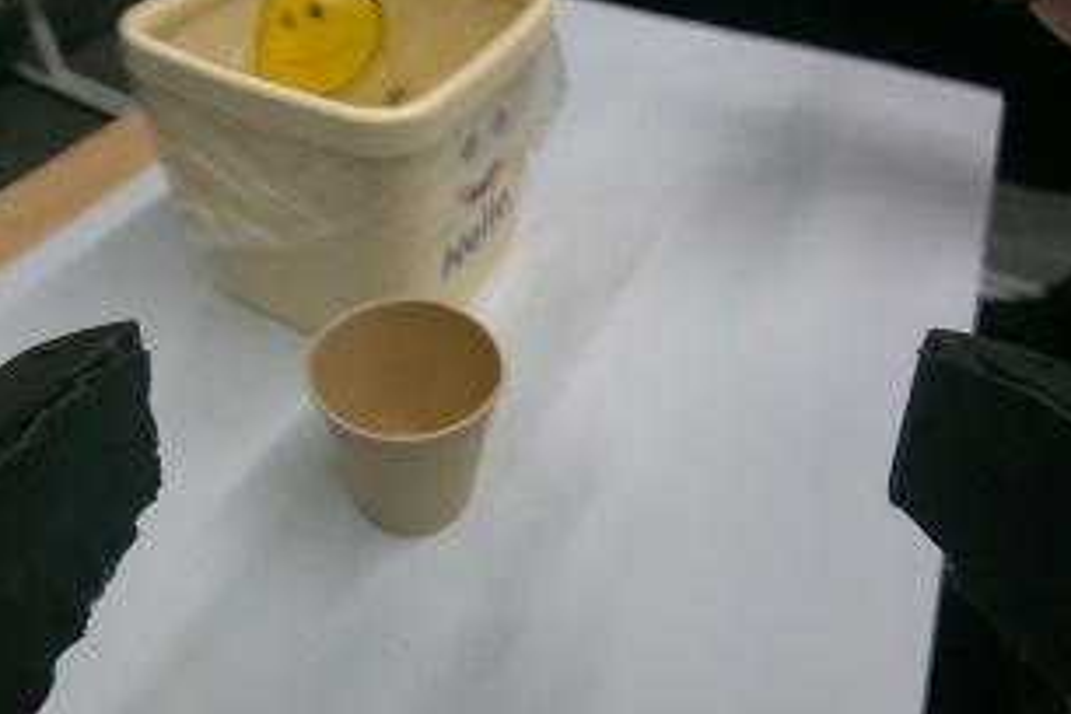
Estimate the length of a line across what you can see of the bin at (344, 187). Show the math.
Physical size ≈ 20.3 cm
Edge pixels: (163, 157), (562, 82)
Size in the image = √((562 − 163)² + (157 − 82)²) = 406 px
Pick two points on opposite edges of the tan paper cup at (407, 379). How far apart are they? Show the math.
Physical size ≈ 9.4 cm
Edge pixels: (376, 304), (463, 510)
Size in the image = √((463 − 376)² + (510 − 304)²) = 224 px
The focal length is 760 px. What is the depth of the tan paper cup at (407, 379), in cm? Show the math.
Distance from the camera = focal length × physical size ÷ size in the image = 760 × 9.4 ÷ 224 = 31.9 cm
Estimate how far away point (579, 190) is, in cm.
49.8
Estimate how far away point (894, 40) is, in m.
0.746
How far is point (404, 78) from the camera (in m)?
0.443
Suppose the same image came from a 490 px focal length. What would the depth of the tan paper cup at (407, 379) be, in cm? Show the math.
Distance from the camera = focal length × physical size ÷ size in the image = 490 × 9.4 ÷ 224 = 20.6 cm
